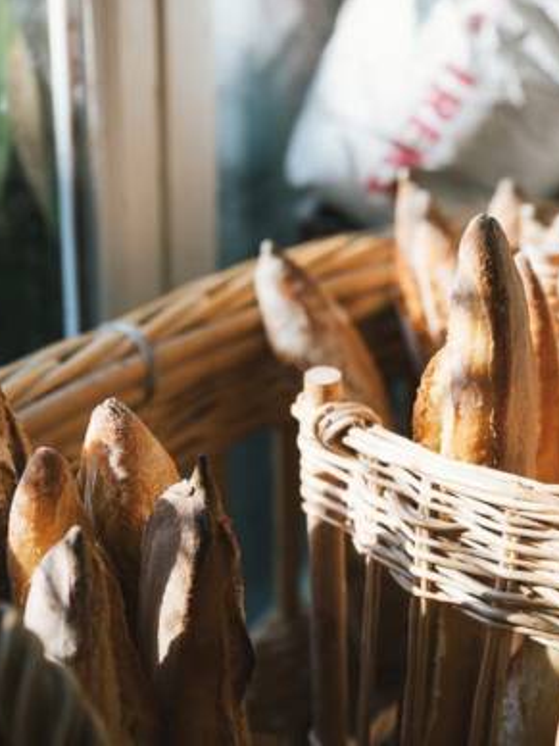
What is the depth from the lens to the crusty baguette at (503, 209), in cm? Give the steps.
Opposite edges: (515, 183), (510, 245)
Physical size parallel to the image plane ≈ 4.7 cm
Apparent size = √((515 − 510)² + (245 − 183)²) = 62 px
Focal length ≈ 1200 px
Depth = focal length × physical size ÷ apparent size = 1200 × 4.7 ÷ 62 = 91.0 cm
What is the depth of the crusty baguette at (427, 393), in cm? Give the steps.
Opposite edges: (439, 349), (435, 451)
Physical size parallel to the image plane ≈ 5.4 cm
Apparent size = √((439 − 435)² + (451 − 349)²) = 102 px
Depth = focal length × physical size ÷ apparent size = 1200 × 5.4 ÷ 102 = 63.5 cm
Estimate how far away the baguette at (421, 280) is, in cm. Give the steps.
Opposite edges: (421, 187), (421, 365)
Physical size parallel to the image plane ≈ 12.7 cm
Apparent size = 365 − 187 = 178 px
Depth = focal length × physical size ÷ apparent size = 1200 × 12.7 ÷ 178 = 85.6 cm
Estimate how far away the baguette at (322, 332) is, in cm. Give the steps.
Opposite edges: (253, 275), (388, 406)
Physical size parallel to the image plane ≈ 12.7 cm
Apparent size = √((388 − 253)² + (406 − 275)²) = 188 px
Depth = focal length × physical size ÷ apparent size = 1200 × 12.7 ÷ 188 = 81.1 cm
